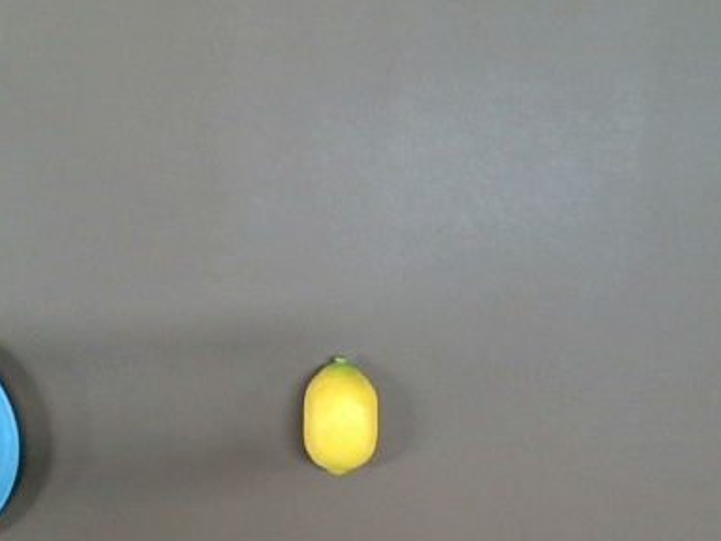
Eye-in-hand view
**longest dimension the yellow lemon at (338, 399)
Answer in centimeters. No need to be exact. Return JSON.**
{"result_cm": 9}

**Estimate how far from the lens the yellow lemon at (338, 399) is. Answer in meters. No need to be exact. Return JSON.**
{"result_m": 0.55}

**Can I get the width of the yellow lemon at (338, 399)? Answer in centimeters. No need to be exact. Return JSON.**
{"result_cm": 5}

